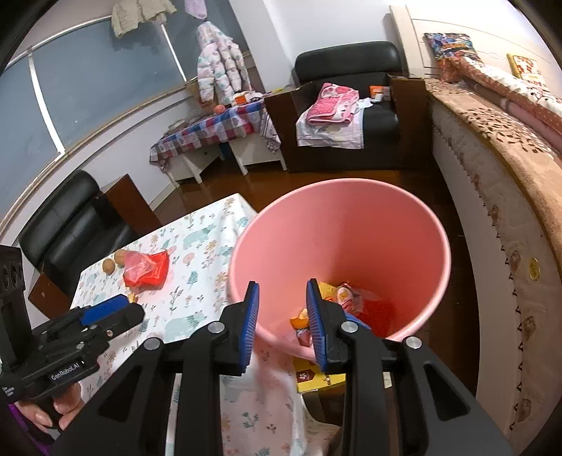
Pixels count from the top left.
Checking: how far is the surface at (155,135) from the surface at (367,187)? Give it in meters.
Looks like 2.162 meters.
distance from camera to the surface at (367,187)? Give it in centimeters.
Approximately 25.6 centimeters.
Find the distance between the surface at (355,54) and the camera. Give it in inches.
About 41.6 inches from the camera.
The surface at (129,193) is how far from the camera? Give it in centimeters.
That's 94.5 centimeters.
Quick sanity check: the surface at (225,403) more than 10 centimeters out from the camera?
Yes
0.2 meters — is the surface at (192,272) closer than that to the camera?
No
